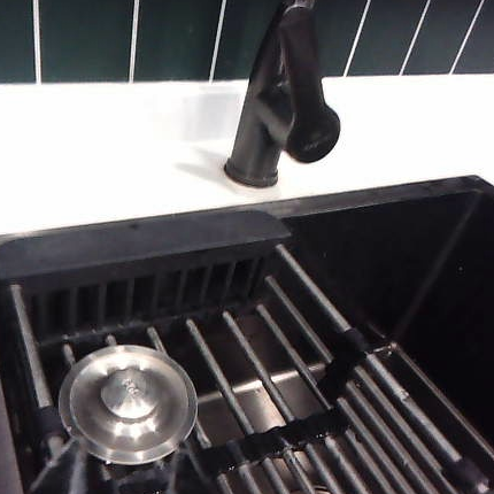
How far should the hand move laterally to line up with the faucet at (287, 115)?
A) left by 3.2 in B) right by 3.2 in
B) right by 3.2 in
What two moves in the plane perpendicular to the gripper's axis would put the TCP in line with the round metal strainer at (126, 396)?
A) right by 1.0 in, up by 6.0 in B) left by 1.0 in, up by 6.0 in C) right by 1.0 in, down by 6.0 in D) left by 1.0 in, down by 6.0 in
D) left by 1.0 in, down by 6.0 in
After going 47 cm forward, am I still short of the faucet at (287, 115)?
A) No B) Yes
A) No
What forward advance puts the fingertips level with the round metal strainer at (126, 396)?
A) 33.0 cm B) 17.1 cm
B) 17.1 cm
